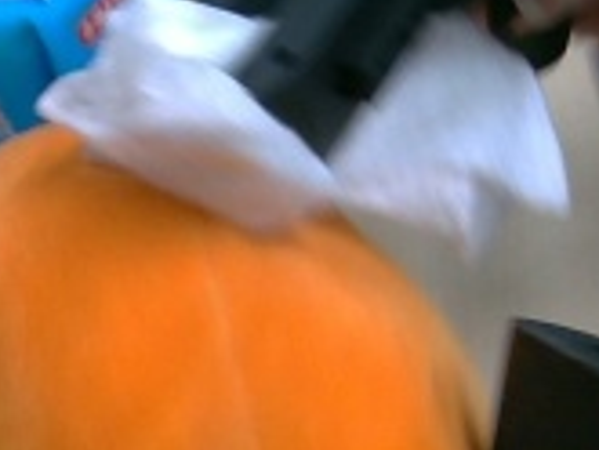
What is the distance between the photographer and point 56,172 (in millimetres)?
114

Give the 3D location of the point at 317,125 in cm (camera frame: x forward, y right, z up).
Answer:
(12.5, 0.2, 1.5)

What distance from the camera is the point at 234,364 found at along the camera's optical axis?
0.099m

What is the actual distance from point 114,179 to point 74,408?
0.115ft

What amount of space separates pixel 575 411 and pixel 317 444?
0.029 meters

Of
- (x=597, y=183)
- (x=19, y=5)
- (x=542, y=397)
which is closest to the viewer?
(x=542, y=397)

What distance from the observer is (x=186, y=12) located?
11.4cm

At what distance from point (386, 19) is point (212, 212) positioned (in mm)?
43

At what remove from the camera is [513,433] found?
9.8cm

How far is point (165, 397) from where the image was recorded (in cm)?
9.6

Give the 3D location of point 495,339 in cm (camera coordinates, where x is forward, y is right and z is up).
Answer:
(26.1, 5.9, -3.6)

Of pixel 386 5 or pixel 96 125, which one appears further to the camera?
pixel 386 5

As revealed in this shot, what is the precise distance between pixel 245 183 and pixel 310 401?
3.0 centimetres

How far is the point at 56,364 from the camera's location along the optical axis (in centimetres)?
9.6

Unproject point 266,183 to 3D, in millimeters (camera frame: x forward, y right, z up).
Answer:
(108, -5, 5)

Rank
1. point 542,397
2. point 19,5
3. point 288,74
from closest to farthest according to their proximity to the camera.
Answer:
1. point 542,397
2. point 288,74
3. point 19,5

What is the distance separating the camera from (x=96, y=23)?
284mm

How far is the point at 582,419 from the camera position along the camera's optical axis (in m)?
0.087

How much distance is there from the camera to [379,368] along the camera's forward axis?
0.109m

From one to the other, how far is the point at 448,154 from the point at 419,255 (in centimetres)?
14.9

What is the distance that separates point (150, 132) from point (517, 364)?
0.174ft

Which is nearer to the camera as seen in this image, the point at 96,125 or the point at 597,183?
the point at 96,125

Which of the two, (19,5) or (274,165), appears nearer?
(274,165)
